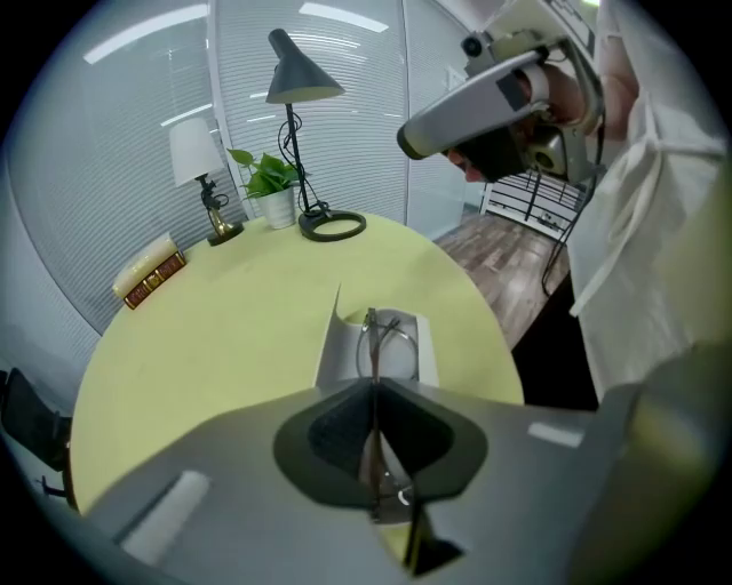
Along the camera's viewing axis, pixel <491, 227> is 79 inches out.
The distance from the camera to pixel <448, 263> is 10 inches.
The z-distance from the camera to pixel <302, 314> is 8 inches.
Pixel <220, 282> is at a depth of 11 inches.
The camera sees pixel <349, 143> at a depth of 31 inches.
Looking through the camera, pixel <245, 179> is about 23 inches away.
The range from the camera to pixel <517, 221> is 86 inches.
